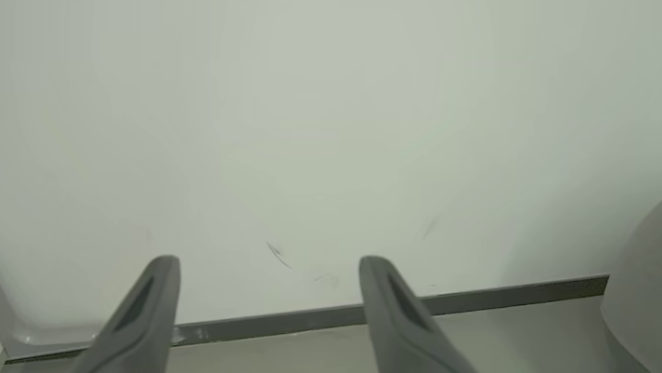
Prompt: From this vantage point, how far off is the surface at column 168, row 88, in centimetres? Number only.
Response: 68.3

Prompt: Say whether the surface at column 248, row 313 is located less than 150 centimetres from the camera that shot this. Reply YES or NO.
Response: YES.

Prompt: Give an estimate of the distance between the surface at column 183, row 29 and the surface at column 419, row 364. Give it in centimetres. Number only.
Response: 67.5

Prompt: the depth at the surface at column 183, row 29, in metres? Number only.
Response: 0.658

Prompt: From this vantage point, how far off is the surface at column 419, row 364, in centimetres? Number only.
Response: 7.7

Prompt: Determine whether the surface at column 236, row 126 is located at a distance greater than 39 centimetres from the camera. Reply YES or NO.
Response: YES.

